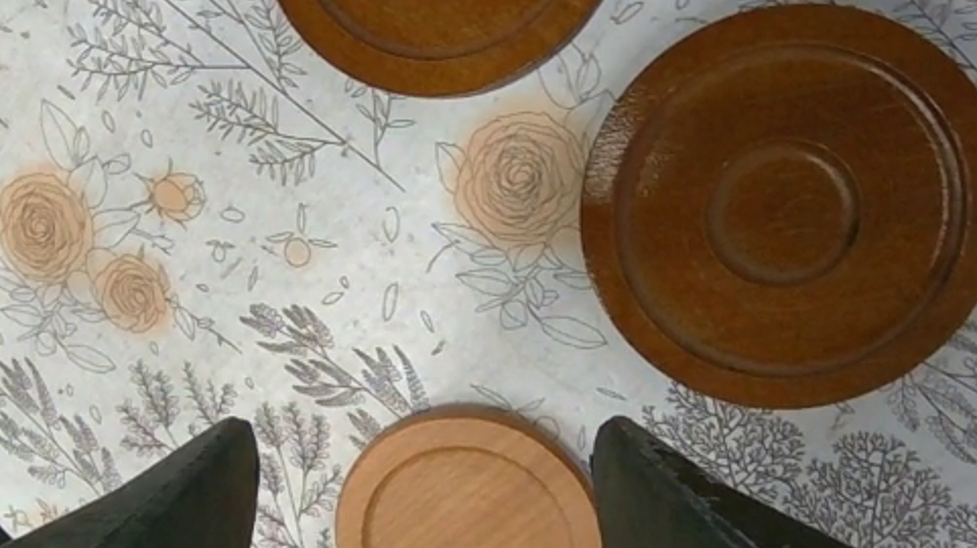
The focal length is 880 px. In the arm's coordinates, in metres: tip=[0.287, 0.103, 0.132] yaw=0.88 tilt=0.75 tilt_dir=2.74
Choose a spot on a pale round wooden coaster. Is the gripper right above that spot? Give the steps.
Pale round wooden coaster: at (466, 510)
Going straight down, the gripper lands at: (537, 322)
Offset right in the image ≈ -0.021 m
Offset up in the image ≈ -0.060 m
Image right, in the arm's axes = (cos(yaw), sin(yaw)) = (cos(0.88), sin(0.88)) = (0.637, 0.771)
Image up, in the arm's axes = (-sin(yaw), cos(yaw)) = (-0.771, 0.637)
Move = offset right · image right + offset up · image up = -0.021 · (0.637, 0.771) + (-0.060) · (-0.771, 0.637) = (0.033, -0.054) m
Target = tip + move = (0.287, 0.103) + (0.033, -0.054) = (0.320, 0.049) m
Distance to move = √(0.033² + (-0.054)²) = 0.063 m
Lined up (within 0.02 m)? 0.063 ≥ 0.02, so no
